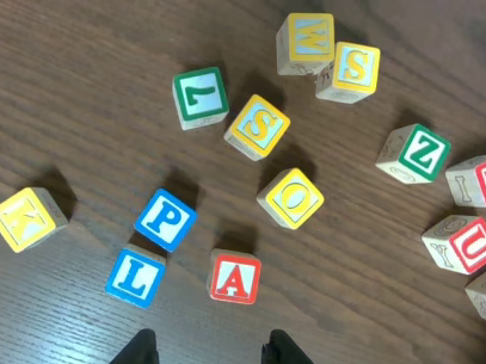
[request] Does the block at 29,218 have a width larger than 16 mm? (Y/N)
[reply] Y
